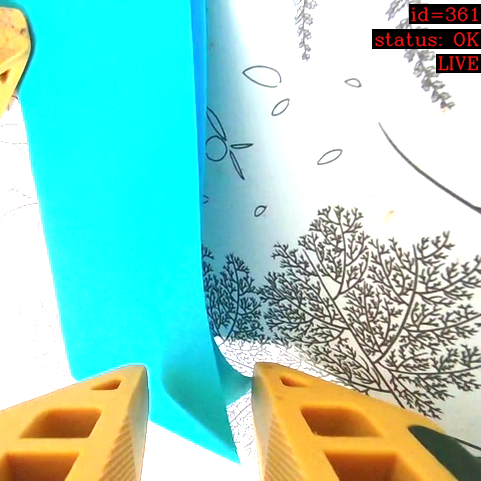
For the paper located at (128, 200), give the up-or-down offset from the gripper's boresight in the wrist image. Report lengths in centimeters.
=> 3.1 up
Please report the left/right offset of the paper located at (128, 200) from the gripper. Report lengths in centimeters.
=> 2.1 left
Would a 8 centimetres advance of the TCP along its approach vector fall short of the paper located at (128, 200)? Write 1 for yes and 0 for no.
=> 0
